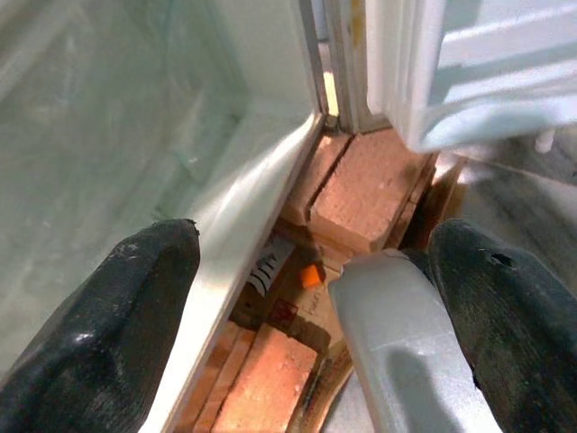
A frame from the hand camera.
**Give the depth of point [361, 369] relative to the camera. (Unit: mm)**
192

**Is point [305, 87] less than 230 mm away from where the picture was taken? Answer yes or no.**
no

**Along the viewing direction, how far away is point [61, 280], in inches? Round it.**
12

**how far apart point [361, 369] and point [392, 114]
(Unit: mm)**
267

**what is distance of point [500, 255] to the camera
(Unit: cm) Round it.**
7

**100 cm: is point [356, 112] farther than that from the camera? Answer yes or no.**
no

